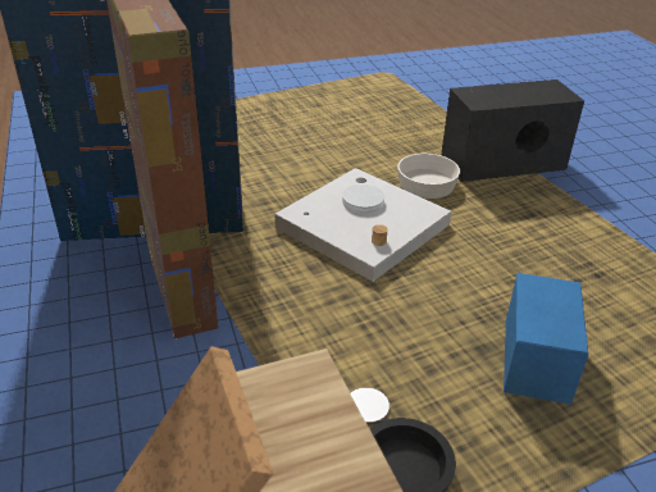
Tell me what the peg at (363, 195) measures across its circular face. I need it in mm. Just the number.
33
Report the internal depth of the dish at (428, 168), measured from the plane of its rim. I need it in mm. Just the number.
14
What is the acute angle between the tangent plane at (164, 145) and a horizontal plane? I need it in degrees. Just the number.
90
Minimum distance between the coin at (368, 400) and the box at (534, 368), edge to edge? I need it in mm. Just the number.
69
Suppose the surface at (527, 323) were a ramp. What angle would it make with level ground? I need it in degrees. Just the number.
0
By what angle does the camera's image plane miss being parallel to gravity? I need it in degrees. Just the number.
36
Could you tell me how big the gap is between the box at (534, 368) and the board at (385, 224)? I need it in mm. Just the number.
90
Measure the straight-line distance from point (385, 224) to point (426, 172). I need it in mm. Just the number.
109
